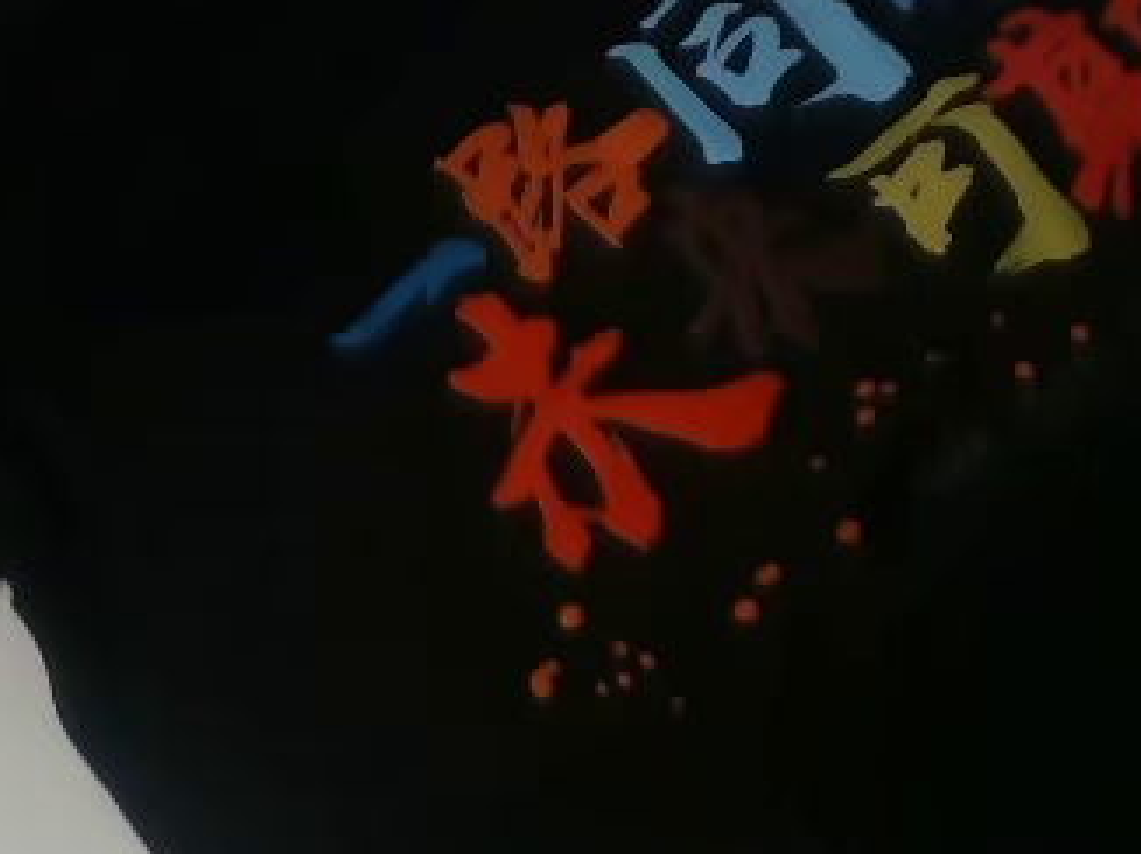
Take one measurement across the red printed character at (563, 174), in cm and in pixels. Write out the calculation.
Real size ≈ 4.8 cm
Edges: (493, 227), (650, 109)
Apparent size = √((650 − 493)² + (227 − 109)²) = 196 px
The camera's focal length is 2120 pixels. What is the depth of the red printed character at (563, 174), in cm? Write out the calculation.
Depth = focal length × real size ÷ apparent size = 2120 × 4.8 ÷ 196 = 51.9 cm
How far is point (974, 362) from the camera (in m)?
0.477
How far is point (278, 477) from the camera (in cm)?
48.4
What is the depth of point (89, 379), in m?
0.498
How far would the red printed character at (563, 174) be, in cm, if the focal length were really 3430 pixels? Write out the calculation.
Depth = focal length × real size ÷ apparent size = 3430 × 4.8 ÷ 196 = 84.0 cm
